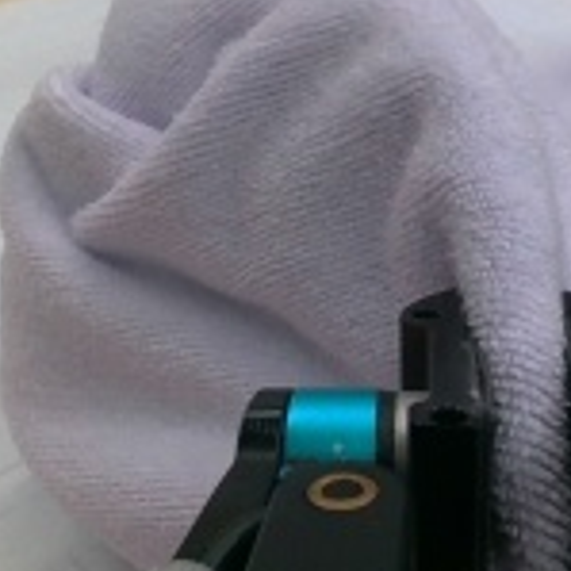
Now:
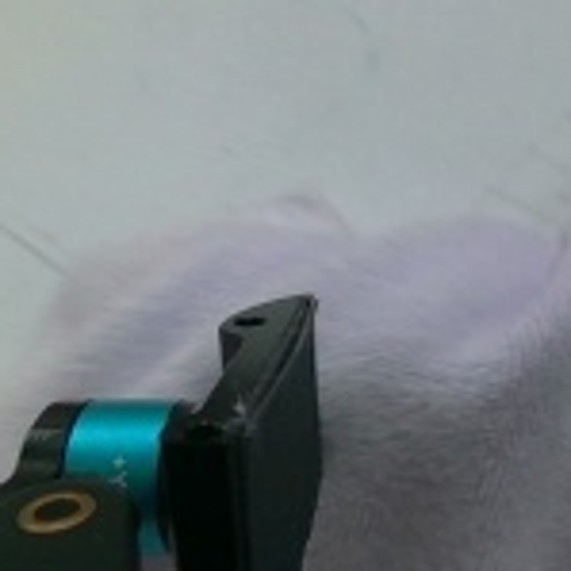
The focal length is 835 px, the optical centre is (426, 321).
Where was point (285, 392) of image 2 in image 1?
on the gripper
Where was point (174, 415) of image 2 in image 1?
on the gripper
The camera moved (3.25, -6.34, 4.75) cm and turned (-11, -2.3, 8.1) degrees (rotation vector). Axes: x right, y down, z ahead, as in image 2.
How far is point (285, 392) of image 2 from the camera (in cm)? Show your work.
Match in image 1: it moves with the camera, so can't triangulate
Depth by eye ~ 8.8 cm
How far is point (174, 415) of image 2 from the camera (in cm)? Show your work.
Match in image 1: it moves with the camera, so can't triangulate
Depth by eye ~ 8.3 cm
